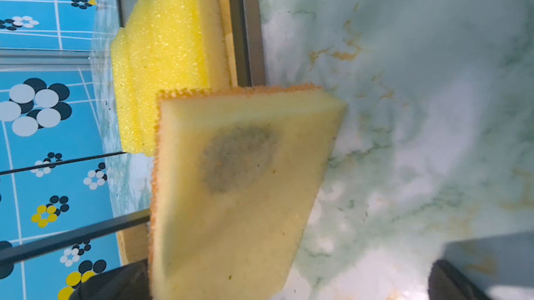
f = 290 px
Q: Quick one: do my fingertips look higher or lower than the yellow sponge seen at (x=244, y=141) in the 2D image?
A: lower
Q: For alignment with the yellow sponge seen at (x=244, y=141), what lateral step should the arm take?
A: 1.3 centimetres left
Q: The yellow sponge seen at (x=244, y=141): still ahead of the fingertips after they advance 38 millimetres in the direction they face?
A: nope
